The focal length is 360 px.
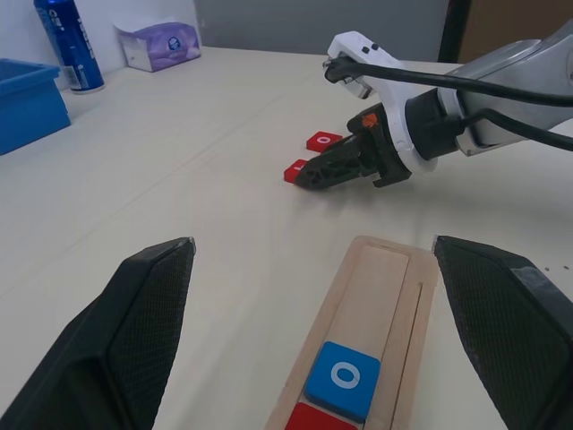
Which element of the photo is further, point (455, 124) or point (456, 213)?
point (456, 213)

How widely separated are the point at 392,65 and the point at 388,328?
0.176 metres

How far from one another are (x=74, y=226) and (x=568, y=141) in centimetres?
36.0

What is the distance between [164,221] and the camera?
298mm

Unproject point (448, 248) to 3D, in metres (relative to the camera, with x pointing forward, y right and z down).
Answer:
(0.096, 0.045, 0.009)

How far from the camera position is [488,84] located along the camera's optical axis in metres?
0.197

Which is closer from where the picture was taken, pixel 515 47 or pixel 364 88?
pixel 515 47

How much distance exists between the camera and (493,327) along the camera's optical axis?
0.248ft

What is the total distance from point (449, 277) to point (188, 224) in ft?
0.764

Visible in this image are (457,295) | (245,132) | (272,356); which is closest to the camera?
(457,295)

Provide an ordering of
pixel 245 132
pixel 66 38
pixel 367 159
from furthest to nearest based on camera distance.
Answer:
pixel 66 38 → pixel 245 132 → pixel 367 159

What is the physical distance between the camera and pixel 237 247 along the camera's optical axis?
266 millimetres

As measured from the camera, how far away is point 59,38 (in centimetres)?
55.2

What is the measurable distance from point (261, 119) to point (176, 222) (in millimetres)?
216

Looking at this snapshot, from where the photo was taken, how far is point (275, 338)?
203 millimetres

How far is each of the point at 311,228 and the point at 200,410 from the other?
149mm

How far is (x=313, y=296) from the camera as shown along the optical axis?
8.83 inches

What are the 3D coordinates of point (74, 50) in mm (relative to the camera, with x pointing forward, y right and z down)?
(567, -341, -269)

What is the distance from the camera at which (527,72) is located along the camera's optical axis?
0.200 metres

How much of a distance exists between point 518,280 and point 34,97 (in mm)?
549

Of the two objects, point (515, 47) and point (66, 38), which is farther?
point (66, 38)

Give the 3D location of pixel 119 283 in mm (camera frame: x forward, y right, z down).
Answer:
(71, -33, 14)

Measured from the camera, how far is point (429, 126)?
0.232m
